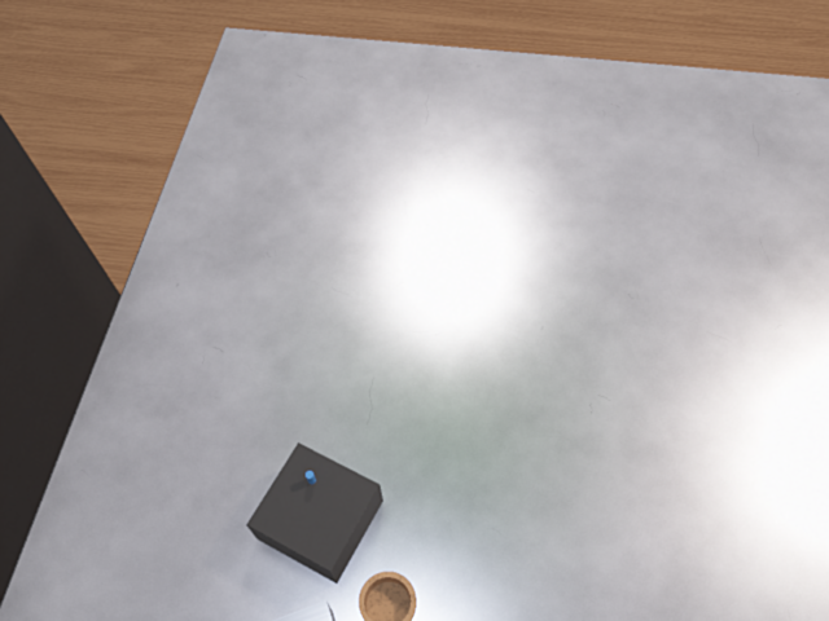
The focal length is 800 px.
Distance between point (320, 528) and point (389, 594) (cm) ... 6 centimetres
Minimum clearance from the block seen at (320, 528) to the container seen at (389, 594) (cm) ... 2 centimetres
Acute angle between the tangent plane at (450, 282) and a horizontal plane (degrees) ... 0 degrees
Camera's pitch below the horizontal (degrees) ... 60 degrees
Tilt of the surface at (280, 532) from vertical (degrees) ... 90 degrees
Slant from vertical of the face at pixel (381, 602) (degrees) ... 90 degrees
